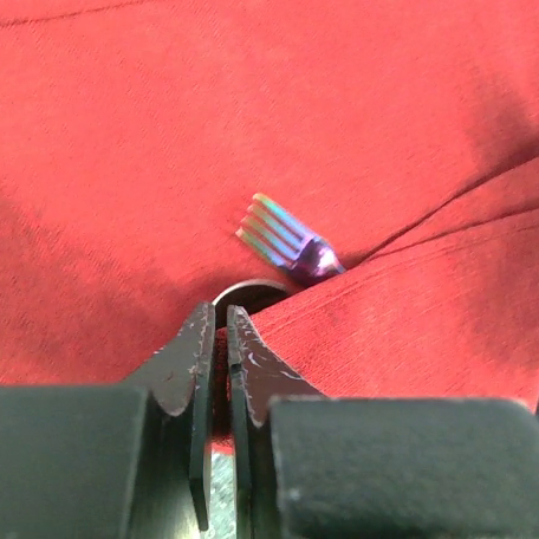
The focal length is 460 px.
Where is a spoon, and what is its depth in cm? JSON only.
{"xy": [253, 291], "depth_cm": 18.8}
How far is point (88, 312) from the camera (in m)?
0.17
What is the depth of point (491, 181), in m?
0.26
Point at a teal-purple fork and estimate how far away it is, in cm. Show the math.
Location: (286, 239)
Endpoints: (273, 265), (304, 226)
Apparent size = √((304 - 273)² + (265 - 226)²) = 50 px
Actual size ≈ 2.3 cm
Distance = focal length × actual size / apparent size = 460 × 2.3 / 50 = 21.2 cm
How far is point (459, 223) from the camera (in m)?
0.25
